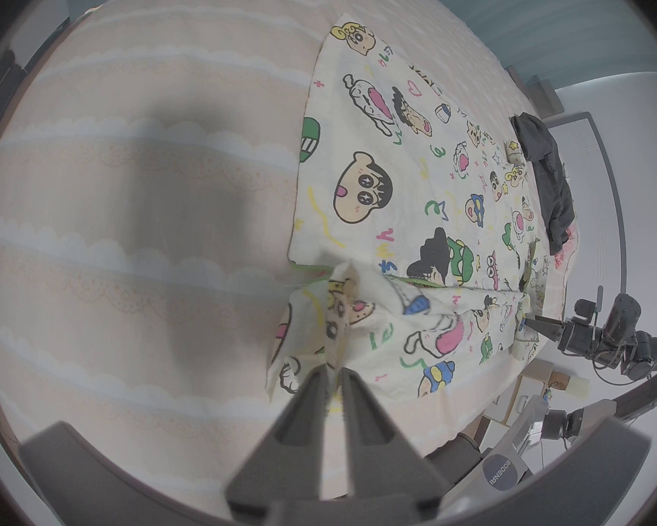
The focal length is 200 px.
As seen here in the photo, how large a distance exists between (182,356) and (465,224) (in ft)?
0.861

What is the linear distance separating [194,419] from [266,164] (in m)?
0.162

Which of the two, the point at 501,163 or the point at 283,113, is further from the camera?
the point at 501,163

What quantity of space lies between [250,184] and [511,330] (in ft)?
1.288

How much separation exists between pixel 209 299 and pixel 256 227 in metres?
0.047

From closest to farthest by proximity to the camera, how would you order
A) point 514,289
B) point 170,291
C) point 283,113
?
point 170,291
point 283,113
point 514,289

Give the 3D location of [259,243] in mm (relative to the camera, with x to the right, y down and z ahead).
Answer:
(-38, -11, 107)

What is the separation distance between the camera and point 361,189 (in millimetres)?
125

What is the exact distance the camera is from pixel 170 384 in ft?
0.270

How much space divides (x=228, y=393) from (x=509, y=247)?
0.389 m

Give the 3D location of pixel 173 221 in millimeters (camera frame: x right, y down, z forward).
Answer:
(-83, -22, 88)

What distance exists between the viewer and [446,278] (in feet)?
0.456

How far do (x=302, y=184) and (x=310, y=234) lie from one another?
0.105 feet

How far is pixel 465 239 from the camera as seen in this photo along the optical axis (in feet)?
0.588

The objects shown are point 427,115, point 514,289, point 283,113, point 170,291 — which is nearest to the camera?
point 170,291

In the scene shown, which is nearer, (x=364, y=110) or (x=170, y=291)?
(x=170, y=291)

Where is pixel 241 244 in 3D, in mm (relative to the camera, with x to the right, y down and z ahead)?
(-48, -10, 103)

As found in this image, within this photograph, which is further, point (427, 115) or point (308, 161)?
point (427, 115)

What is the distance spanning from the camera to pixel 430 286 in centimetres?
12.9

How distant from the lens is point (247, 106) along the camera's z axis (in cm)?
10.3

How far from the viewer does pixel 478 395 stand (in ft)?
0.717

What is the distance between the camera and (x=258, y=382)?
0.103 m

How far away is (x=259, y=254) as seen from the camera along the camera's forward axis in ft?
0.349
